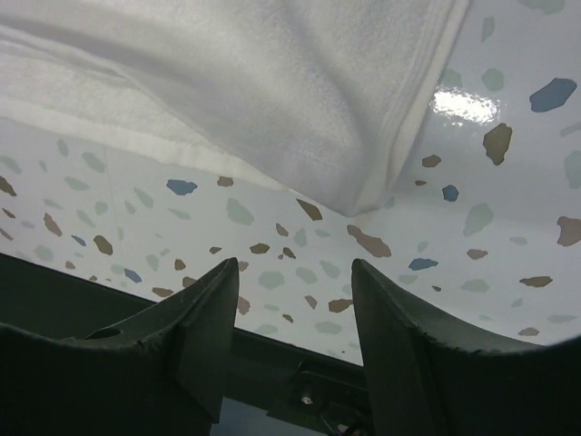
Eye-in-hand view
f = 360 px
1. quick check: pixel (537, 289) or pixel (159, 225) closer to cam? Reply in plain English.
pixel (537, 289)
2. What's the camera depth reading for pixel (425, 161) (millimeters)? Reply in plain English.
It's 169 millimeters away.
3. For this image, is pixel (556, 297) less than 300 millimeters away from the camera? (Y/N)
Y
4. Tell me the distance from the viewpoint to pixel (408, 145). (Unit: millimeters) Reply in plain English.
166 millimeters.
